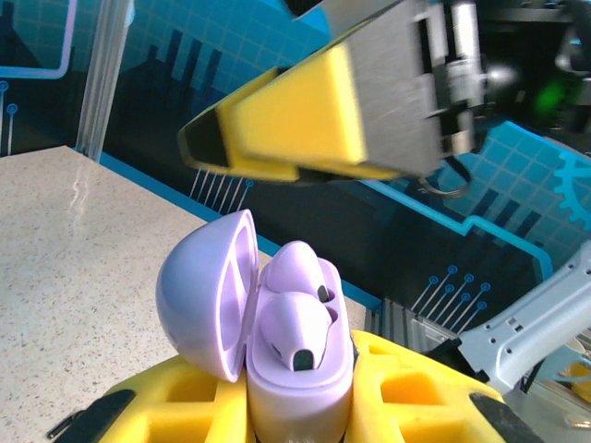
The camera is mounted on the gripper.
Of the charging case at (297, 392) and the spot at pixel (233, 45), the one sitting further away is the spot at pixel (233, 45).
The distance from the camera to the spot at pixel (261, 310) is 0.07 m.
Given the spot at pixel (484, 356) and the spot at pixel (305, 413), the farther one from the lens is the spot at pixel (484, 356).
The spot at pixel (317, 416) lies at roughly 0.06 m from the camera.
